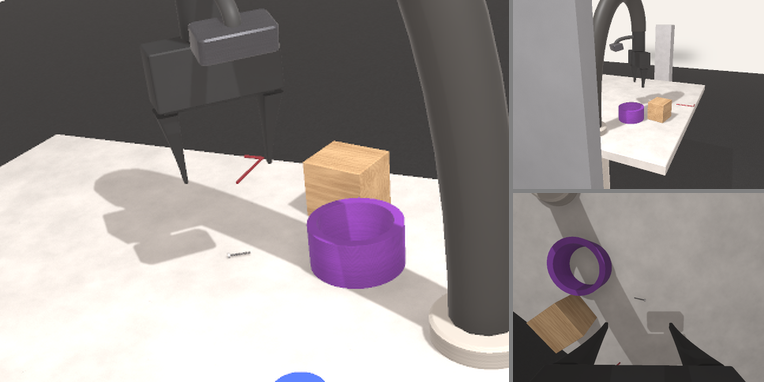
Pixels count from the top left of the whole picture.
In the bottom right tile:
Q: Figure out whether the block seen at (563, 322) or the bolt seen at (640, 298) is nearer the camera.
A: The block.
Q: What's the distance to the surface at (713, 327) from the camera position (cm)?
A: Approx. 27.1 cm.
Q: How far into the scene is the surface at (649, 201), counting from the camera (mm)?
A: Approx. 212 mm.
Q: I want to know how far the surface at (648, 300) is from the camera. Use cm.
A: Approx. 25.6 cm.
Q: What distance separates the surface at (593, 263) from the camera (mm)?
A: Approx. 238 mm.
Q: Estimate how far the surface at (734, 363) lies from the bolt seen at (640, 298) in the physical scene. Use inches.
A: Approx. 11.5 in.
